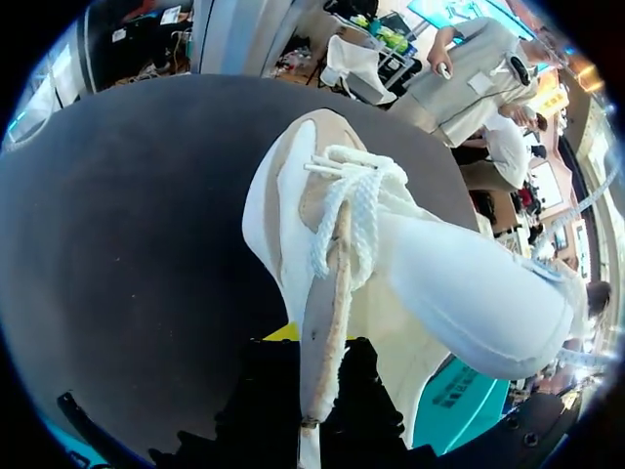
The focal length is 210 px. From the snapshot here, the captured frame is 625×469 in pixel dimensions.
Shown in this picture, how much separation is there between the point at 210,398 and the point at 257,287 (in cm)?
14.8

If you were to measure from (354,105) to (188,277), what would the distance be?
475 mm

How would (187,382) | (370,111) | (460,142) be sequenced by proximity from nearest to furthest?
(187,382)
(370,111)
(460,142)

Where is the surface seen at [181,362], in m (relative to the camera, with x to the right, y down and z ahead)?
(-0.139, 0.132, 0.161)

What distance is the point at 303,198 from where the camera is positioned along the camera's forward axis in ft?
0.345

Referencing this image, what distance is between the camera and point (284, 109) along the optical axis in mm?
308

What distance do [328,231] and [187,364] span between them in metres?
0.213

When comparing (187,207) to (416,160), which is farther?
(416,160)

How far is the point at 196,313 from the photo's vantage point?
18.5 cm

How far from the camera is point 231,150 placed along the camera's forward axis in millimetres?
249

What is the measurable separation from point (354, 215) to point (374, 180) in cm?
2.3

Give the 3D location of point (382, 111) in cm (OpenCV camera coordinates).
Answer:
(19.1, -33.9, 45.0)

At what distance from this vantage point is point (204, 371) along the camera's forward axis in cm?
16.9

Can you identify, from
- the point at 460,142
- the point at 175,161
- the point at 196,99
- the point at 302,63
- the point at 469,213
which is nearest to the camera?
the point at 175,161

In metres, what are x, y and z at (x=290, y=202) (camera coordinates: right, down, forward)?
(-0.011, -0.020, 0.110)

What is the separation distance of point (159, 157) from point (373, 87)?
5.419ft

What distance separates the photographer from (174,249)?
0.628 feet

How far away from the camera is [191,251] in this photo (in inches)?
7.86

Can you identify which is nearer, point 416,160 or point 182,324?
point 182,324

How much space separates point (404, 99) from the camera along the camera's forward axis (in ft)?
2.161

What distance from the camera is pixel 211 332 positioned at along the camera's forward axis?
0.611 ft

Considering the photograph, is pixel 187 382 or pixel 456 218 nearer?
pixel 187 382

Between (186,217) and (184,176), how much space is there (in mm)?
55
